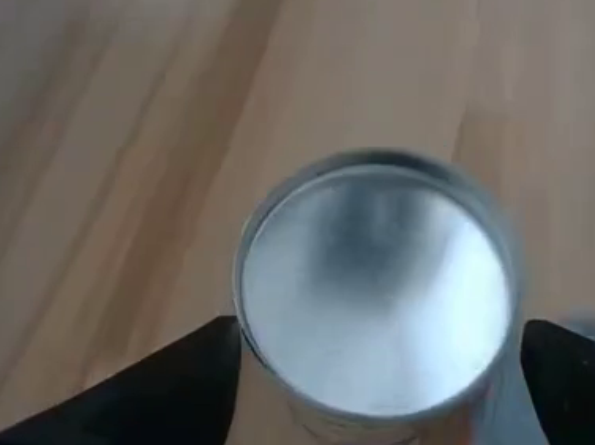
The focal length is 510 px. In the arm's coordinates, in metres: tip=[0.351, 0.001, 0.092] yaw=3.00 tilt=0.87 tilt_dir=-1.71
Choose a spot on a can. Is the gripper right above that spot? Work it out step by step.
Can: pixel (376, 270)
Going straight down, the gripper lands at: (390, 362)
Offset right in the picture: about -0.003 m
Offset up in the picture: about 0.021 m
Picture right, in the arm's axes = (cos(yaw), sin(yaw)) = (cos(3.00), sin(3.00)) = (-0.990, 0.141)
Picture up, in the arm's axes = (-sin(yaw), cos(yaw)) = (-0.141, -0.990)
Move = offset right * picture right + offset up * picture up = -0.003 * (-0.990, 0.141) + 0.021 * (-0.141, -0.990) = (0.000, -0.021) m
Target = tip + move = (0.351, 0.001) + (0.000, -0.021) = (0.351, -0.020) m
Distance to move = sqrt(0.000^2 + (-0.021)^2) = 0.021 m
Lined up (within 0.02 m)? 0.021 >= 0.02, so no
